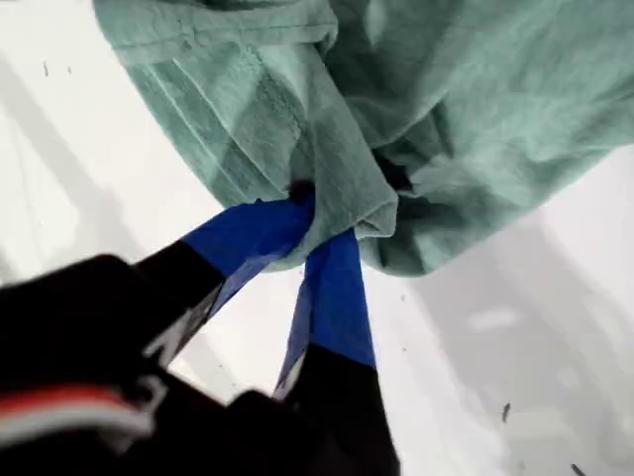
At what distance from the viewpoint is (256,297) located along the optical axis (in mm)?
273

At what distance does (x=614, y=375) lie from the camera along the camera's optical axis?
19.1cm

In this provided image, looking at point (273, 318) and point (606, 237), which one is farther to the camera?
point (273, 318)

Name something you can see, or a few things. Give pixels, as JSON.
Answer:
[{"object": "t-shirt", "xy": [446, 99]}]

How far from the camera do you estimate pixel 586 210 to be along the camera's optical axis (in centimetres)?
17.0

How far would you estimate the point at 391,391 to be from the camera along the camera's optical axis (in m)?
0.26

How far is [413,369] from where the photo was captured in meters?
0.24

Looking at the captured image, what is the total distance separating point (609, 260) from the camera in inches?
6.74

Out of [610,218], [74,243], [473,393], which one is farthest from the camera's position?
[74,243]

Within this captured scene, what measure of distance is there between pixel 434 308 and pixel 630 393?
0.08m

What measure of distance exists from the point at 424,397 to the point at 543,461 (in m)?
0.06

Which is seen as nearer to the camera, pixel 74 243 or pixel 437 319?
pixel 437 319

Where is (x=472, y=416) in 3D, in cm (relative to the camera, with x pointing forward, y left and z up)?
(23.6, -7.6, -8.6)

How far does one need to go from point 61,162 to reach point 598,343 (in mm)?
302

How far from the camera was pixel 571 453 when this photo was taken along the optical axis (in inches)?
8.58

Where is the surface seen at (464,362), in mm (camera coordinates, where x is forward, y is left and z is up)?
(224, -69, -57)

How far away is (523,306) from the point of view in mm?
196

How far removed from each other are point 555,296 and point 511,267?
0.02 metres
